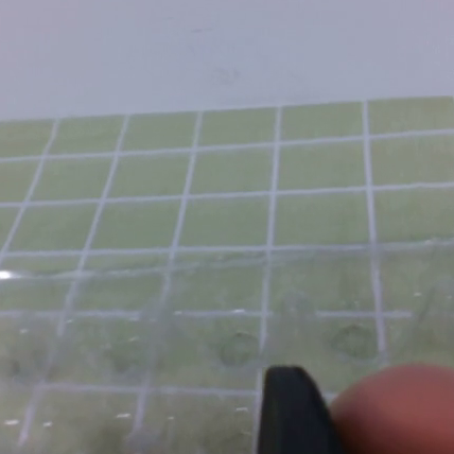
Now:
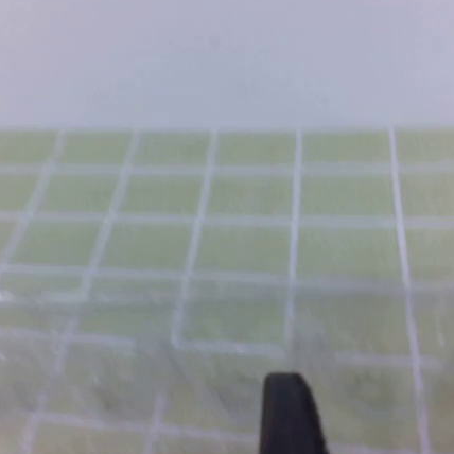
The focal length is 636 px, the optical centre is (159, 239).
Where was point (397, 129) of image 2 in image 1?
[369, 102]
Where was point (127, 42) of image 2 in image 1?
[112, 34]
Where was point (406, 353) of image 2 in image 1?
[383, 307]
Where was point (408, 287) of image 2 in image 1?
[384, 248]
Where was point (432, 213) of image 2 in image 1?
[403, 179]
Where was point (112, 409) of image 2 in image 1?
[122, 374]
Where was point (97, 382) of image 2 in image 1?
[106, 351]
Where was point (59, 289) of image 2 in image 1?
[64, 269]
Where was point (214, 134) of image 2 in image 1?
[198, 115]
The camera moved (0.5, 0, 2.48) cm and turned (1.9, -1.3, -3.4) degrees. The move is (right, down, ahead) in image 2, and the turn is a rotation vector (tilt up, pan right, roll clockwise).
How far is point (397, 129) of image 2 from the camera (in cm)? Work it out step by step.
In image 1: (369, 102)
Lens distortion: small
With the camera's turn undone = (369, 102) rotated by (-1.9, 1.3, 3.4) degrees = (391, 136)
Parallax in y = 136 - 129 = 7 px, too small to triangulate
Depth ≈ 35.3 cm
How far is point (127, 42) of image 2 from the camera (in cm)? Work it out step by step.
In image 1: (112, 34)
Lens distortion: small
With the camera's turn undone = (112, 34) rotated by (-1.9, 1.3, 3.4) degrees = (138, 55)
Parallax in y = 55 - 42 = 13 px
Pixels from centre = 55 - 239 = -184 px
Depth = (focal length · move down - pixels from centre · move ahead) / parallax = (636 · 0 - (-184) · 2.48) / 13 = (0 - (-456.32)) / 13 = 456.32 / 13 = 35.1 cm
